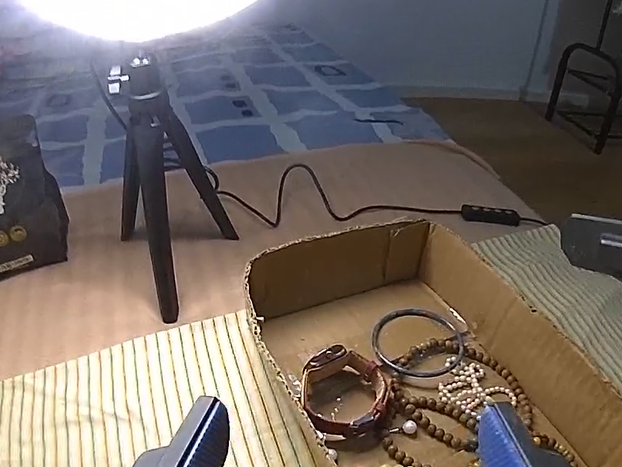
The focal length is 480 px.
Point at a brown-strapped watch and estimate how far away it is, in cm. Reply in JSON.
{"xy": [333, 360], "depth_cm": 31.1}
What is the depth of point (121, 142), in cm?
63.4
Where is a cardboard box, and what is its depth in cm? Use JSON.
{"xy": [316, 295], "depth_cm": 37.8}
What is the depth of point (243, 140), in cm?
65.2
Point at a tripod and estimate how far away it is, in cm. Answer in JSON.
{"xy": [153, 120], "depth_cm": 32.3}
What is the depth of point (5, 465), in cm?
24.2
